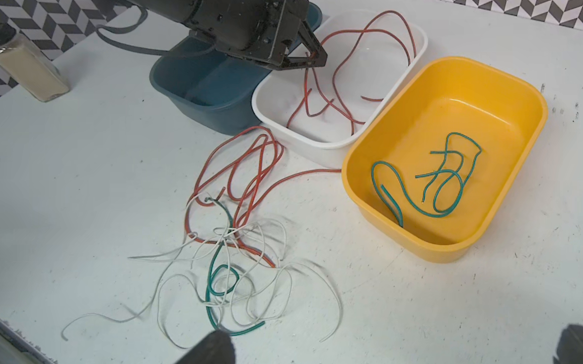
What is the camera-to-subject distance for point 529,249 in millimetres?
316

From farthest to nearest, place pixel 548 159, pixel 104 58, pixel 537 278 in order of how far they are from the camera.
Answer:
pixel 104 58, pixel 548 159, pixel 537 278

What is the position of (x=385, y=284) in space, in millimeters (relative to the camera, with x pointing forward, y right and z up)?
(352, 102, -102)

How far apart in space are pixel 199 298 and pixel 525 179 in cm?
39.9

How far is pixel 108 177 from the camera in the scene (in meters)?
0.568

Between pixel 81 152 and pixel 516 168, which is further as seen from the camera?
pixel 81 152

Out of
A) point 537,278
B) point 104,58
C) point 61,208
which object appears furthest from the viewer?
point 104,58

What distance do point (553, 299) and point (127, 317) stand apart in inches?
17.46

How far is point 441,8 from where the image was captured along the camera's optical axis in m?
0.576

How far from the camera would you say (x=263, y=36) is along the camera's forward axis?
325 millimetres

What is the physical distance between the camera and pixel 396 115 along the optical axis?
0.391 m

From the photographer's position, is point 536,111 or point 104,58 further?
point 104,58

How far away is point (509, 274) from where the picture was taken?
12.23 inches

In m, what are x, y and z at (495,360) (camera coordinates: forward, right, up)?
(0.279, 0.182, -0.151)

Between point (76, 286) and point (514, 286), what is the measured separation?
488 mm

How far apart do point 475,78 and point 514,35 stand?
20.3cm

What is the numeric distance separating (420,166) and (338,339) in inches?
8.24

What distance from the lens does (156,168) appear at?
1.807 feet

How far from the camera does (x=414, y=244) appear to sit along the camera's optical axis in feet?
0.998

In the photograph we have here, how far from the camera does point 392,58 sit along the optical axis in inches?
20.71

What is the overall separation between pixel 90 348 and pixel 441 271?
37.2 centimetres

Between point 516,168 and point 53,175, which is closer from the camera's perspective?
point 516,168

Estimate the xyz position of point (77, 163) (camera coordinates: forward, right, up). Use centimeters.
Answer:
(60.2, -30.1, 2.9)
